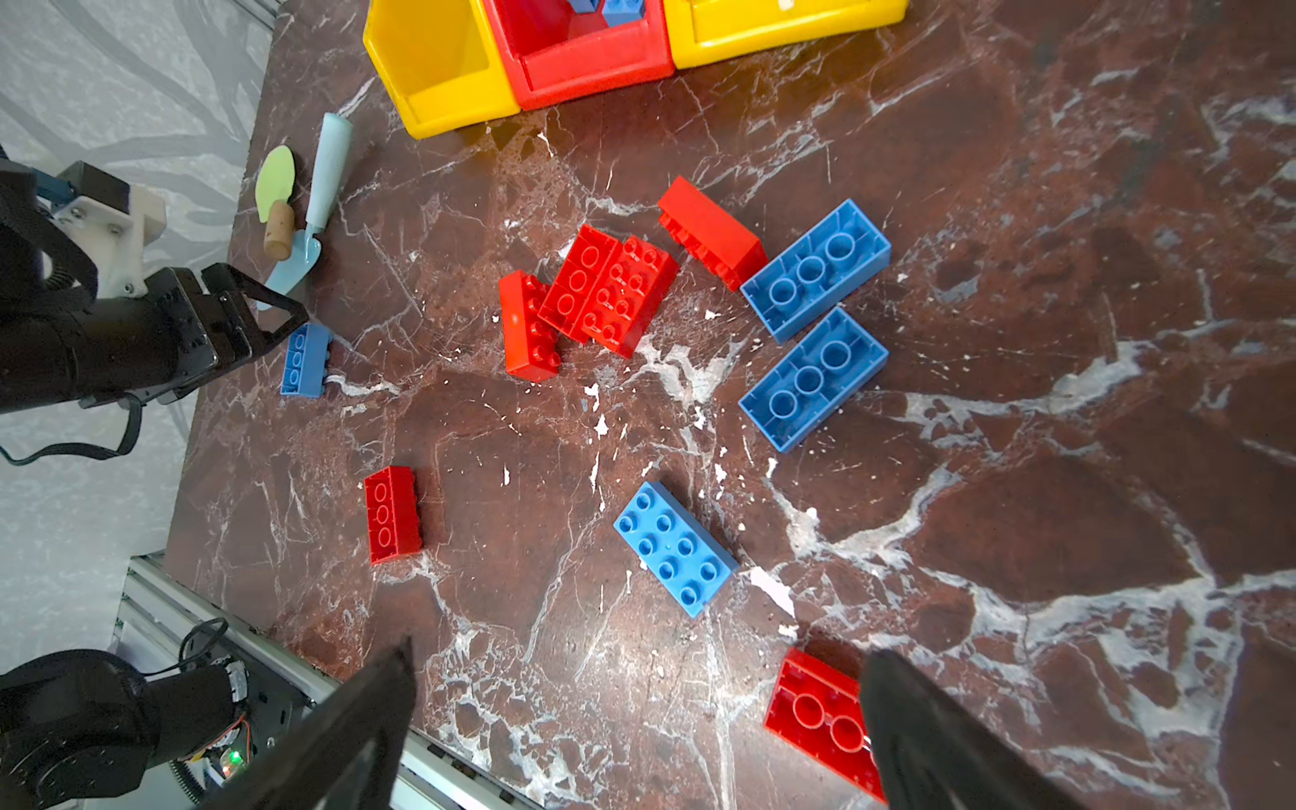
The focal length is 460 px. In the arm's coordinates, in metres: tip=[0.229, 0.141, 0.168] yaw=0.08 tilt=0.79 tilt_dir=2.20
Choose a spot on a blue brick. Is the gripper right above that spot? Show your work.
Blue brick: pixel (839, 254)
Spot straight below the gripper: (779, 568)
Gap right in the image: about 0.041 m
Gap up in the image: about 0.148 m
Image right, in the arm's axes = (cos(yaw), sin(yaw)) = (cos(0.08), sin(0.08)) = (0.997, 0.080)
Image up, in the arm's axes = (-sin(yaw), cos(yaw)) = (-0.080, 0.997)
Move = gap right * image right + gap up * image up = 0.041 * (0.997, 0.080) + 0.148 * (-0.080, 0.997) = (0.029, 0.151) m
Goal = tip + move = (0.229, 0.141) + (0.029, 0.151) = (0.258, 0.292) m
Length of the move = sqrt(0.029^2 + 0.151^2) = 0.154 m
Lined up (within 0.02 m)? 0.154 >= 0.02, so no
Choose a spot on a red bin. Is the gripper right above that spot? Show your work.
Red bin: pixel (569, 57)
Spot straight below the gripper: (779, 568)
Gap right in the image: about -0.106 m
Gap up in the image: about 0.294 m
Image right, in the arm's axes = (cos(yaw), sin(yaw)) = (cos(0.08), sin(0.08)) = (0.997, 0.080)
Image up, in the arm's axes = (-sin(yaw), cos(yaw)) = (-0.080, 0.997)
Move = gap right * image right + gap up * image up = -0.106 * (0.997, 0.080) + 0.294 * (-0.080, 0.997) = (-0.129, 0.285) m
Goal = tip + move = (0.229, 0.141) + (-0.129, 0.285) = (0.100, 0.426) m
Length of the move = sqrt((-0.129)^2 + 0.285^2) = 0.313 m
Lined up (within 0.02 m)? 0.313 >= 0.02, so no
